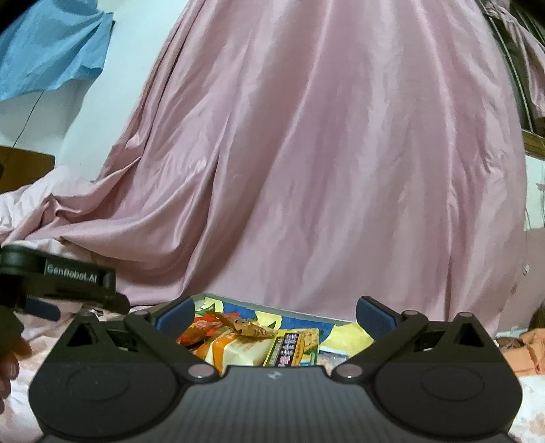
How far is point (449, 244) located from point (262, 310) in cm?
45.2

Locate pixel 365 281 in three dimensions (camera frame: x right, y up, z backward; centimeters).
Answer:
(18.6, -9.3, -49.5)

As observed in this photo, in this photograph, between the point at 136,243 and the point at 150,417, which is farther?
the point at 136,243

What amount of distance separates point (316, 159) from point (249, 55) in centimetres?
30.1

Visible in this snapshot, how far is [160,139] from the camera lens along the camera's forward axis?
528 mm

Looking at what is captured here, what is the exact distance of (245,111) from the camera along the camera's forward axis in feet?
1.561

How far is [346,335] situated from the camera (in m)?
0.381

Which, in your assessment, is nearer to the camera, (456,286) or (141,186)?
(456,286)

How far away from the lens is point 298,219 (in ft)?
1.780

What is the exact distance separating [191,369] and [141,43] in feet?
4.493

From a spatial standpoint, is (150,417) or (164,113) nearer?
(150,417)

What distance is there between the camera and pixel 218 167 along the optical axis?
0.484m

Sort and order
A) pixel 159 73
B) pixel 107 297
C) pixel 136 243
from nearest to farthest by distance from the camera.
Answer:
pixel 107 297, pixel 136 243, pixel 159 73

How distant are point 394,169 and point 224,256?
417 mm

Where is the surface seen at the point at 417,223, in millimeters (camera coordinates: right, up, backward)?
(295, 27, -466)

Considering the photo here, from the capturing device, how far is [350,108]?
47.1 cm

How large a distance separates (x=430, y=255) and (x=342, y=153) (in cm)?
29.5

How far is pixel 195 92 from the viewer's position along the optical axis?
0.548 m

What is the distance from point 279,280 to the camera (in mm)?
539

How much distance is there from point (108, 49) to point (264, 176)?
1323 mm

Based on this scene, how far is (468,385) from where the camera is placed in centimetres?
3.9

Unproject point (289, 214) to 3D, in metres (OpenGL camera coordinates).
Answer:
(0.031, 0.048, -0.556)

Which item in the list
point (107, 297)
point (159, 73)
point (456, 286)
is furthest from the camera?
point (159, 73)
